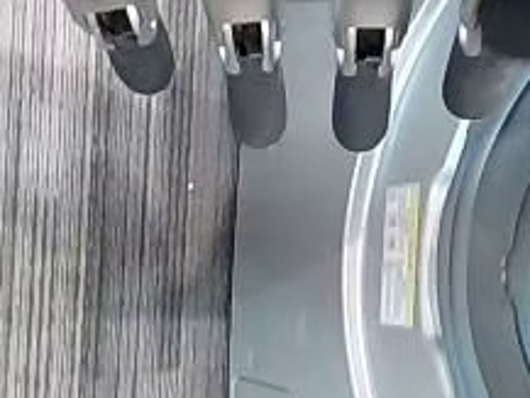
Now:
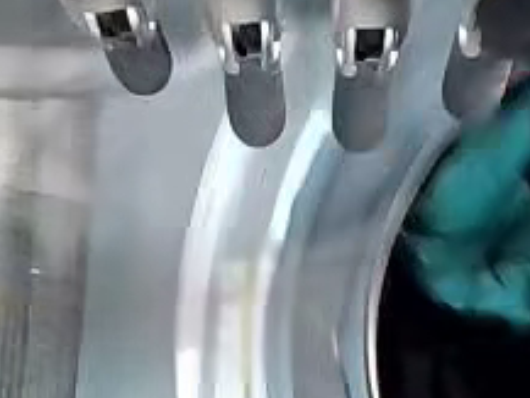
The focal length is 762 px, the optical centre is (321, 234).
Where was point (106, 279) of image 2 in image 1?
[258, 196]
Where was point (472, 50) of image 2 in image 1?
on the gripper
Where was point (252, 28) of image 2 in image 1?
on the gripper
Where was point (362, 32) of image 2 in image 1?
on the gripper
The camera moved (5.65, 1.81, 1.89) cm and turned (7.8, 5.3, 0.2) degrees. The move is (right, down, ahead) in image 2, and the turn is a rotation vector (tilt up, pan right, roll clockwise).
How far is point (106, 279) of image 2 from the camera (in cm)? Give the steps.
Match in image 1: (258, 196)
Lens distortion: small
Without the rotation = (258, 196) rotated by (-7.8, -5.3, -0.2) degrees = (186, 301)
Shift in x = 186 - 106 = 80 px
Pixels from centre = 186 - 321 = -135 px
Depth = (focal length * move right - pixels from centre * move ahead) / shift = (762 * 5.65 - (-135) * 1.89) / 80 = (4305.3 - (-255.15)) / 80 = 4560.45 / 80 = 57.0 cm
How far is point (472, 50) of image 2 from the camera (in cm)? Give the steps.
Match in image 1: it moves with the camera, so can't triangulate
Depth ≈ 14.9 cm
